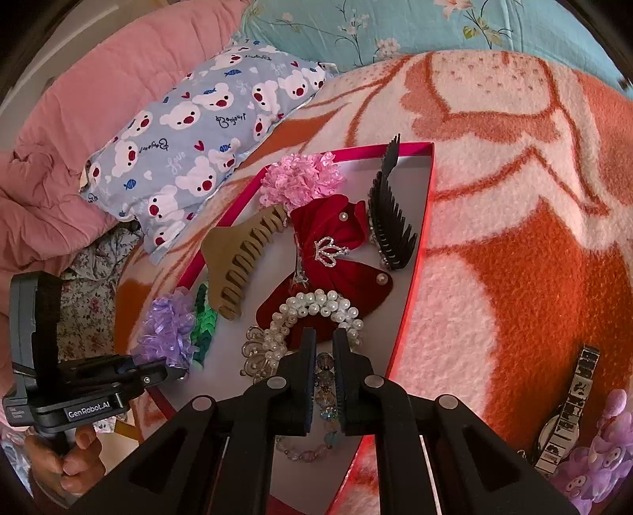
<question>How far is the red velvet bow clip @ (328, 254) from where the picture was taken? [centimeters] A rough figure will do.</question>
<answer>roughly 17 cm</answer>
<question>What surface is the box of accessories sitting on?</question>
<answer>It sits on an orange and cream patterned fleece-like blanket, apparently on a bed.</answer>
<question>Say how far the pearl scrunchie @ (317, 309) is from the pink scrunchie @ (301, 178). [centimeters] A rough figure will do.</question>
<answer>roughly 13 cm</answer>
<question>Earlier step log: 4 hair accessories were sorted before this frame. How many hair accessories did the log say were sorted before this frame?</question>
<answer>4 hair accessories</answer>
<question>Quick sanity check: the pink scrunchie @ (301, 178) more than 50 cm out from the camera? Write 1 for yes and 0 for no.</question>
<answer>0</answer>
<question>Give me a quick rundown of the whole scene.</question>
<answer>A black gripper reaches over a shallow box of hair accessories and jewelry, including a dark red bow, a brown claw clip, a black clip and a pearl band. The box rests on an orange and cream blanket, with a wristwatch and purple toy-like figures to the right. Pillows and pink bedding are at the back, and a hand is visible at lower left near a second gripper-like device.</answer>
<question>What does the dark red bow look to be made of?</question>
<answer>Velvet-like fabric</answer>
